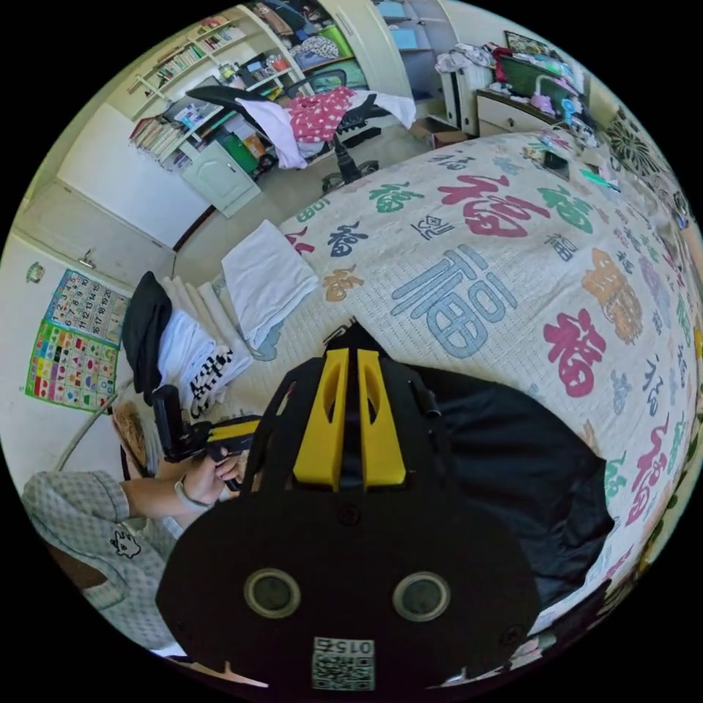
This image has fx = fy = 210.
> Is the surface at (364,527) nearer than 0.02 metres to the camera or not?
no
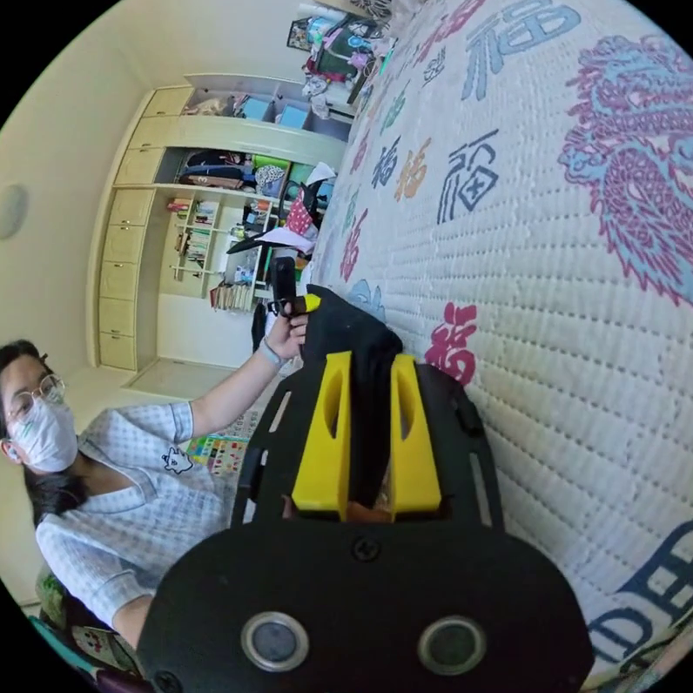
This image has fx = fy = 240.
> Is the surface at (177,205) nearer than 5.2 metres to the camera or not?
yes
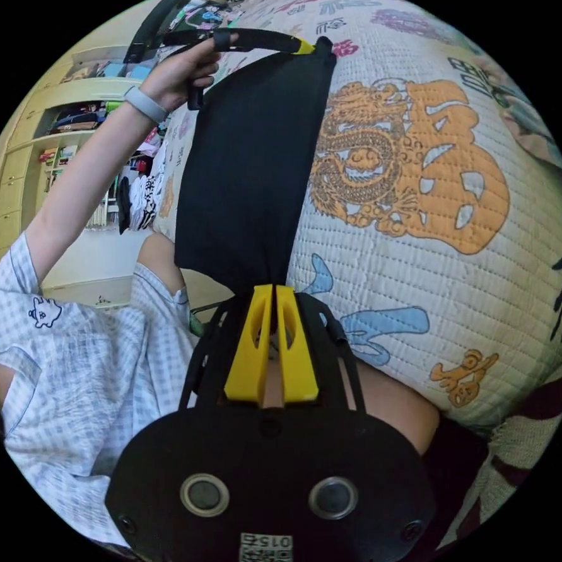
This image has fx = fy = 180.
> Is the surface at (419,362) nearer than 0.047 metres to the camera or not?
no
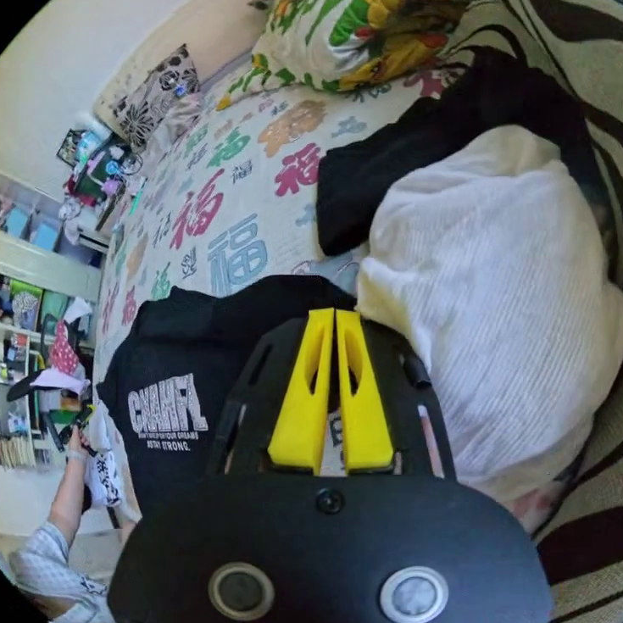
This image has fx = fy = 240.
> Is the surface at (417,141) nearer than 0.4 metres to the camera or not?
yes
